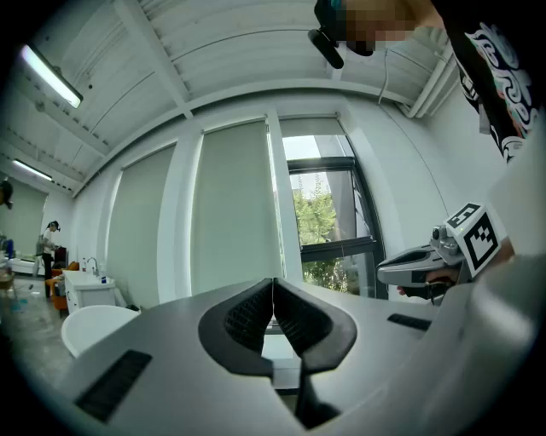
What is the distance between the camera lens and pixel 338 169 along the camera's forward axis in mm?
1232

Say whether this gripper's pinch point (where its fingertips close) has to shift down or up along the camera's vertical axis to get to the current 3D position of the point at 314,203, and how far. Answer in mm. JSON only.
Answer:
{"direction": "up", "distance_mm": 199}

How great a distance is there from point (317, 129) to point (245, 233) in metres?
1.42

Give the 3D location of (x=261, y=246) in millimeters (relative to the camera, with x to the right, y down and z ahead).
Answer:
(-85, 233, 1005)

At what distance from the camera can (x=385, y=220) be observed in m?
0.91

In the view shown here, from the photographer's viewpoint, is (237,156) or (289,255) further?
(237,156)

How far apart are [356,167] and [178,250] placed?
187.8 cm

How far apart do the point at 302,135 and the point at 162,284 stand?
6.652ft

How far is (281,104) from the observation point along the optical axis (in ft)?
3.93

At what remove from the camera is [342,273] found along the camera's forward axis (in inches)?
46.90

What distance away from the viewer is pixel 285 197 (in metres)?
0.91

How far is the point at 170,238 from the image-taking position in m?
0.91

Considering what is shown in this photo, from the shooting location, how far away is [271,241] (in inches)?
39.41

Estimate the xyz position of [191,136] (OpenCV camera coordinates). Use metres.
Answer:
(-0.916, -0.921, 1.185)

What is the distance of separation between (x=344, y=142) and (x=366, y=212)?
0.84m

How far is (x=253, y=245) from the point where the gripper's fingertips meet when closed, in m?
0.94

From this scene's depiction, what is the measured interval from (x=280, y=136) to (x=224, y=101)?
1.05m

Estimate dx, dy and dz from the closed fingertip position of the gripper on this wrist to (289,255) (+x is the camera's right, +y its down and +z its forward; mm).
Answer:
(105, 192, 701)

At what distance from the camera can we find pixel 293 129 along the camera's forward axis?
1.32 metres

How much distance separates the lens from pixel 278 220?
100.1 cm

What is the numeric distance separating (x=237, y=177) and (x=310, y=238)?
35.91 inches

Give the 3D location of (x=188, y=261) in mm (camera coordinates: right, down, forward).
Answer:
(-749, 399, 999)

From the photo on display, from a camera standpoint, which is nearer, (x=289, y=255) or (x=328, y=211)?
(x=289, y=255)

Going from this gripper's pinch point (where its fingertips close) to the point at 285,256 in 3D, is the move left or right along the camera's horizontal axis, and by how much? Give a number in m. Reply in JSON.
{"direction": "right", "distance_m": 0.079}
